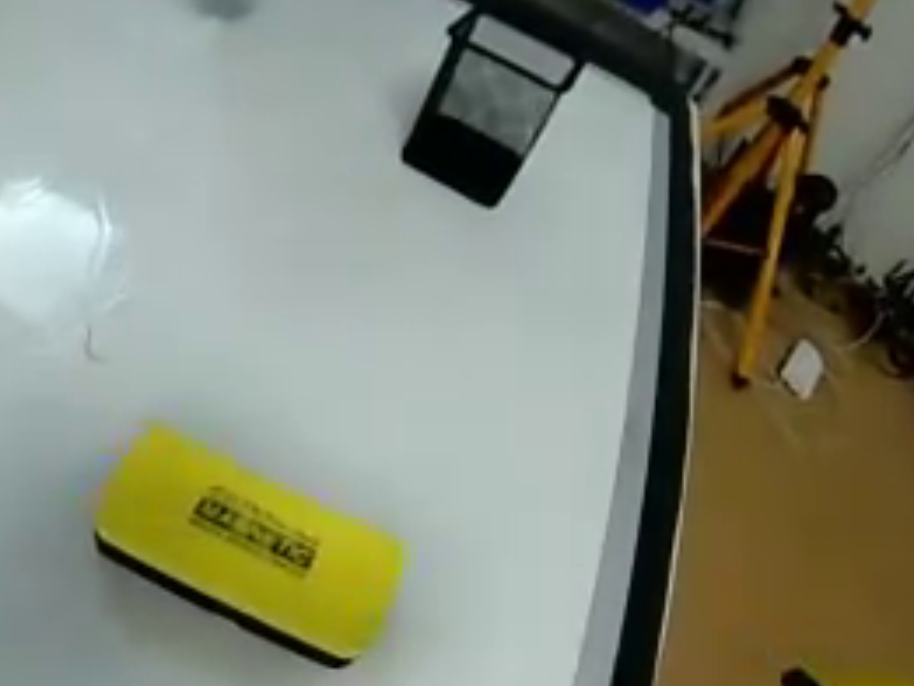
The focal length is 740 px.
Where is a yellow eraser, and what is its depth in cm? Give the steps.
Position in the image: (225, 537)
Edge pixels: (109, 479), (382, 614)
Apparent size = sqrt((382 - 109)^2 + (614 - 479)^2) = 305 px
True size: about 10.9 cm
Depth = focal length * true size / apparent size = 740 * 10.9 / 305 = 26.4 cm
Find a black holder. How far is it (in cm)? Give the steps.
Position in the image: (492, 99)
Edge pixels: (434, 84), (537, 136)
Apparent size = sqrt((537 - 434)^2 + (136 - 84)^2) = 115 px
True size: about 7.1 cm
Depth = focal length * true size / apparent size = 740 * 7.1 / 115 = 45.7 cm
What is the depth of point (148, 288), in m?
0.343
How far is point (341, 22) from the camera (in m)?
0.568
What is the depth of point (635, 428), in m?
0.379
